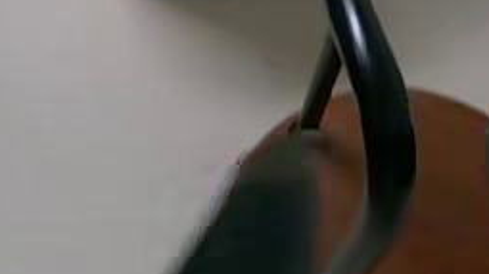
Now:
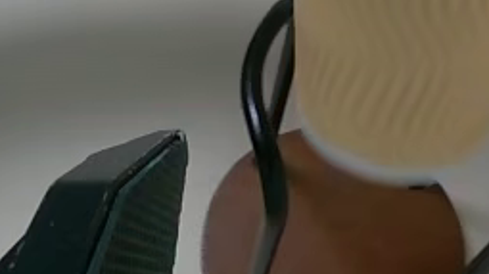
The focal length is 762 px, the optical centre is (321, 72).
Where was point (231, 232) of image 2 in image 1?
hidden
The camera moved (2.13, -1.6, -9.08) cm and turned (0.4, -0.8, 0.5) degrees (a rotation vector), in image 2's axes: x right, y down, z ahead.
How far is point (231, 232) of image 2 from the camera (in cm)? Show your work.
Same point in image 1: hidden, so can't triangulate
Depth: about 29.5 cm
